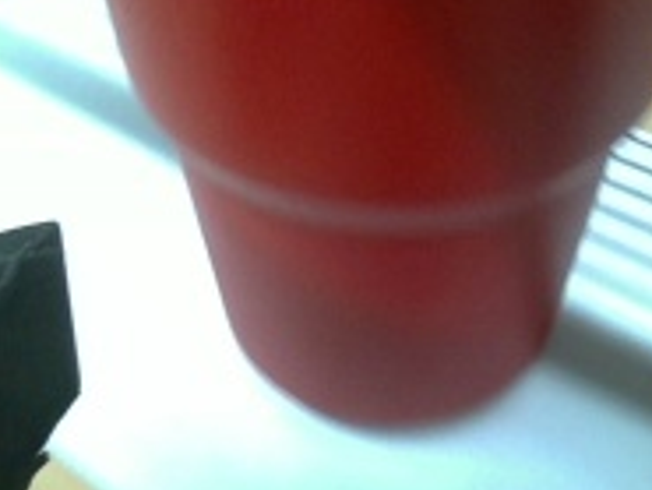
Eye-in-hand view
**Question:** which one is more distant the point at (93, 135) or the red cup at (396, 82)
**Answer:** the point at (93, 135)

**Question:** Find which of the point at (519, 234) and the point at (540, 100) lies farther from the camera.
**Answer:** the point at (519, 234)

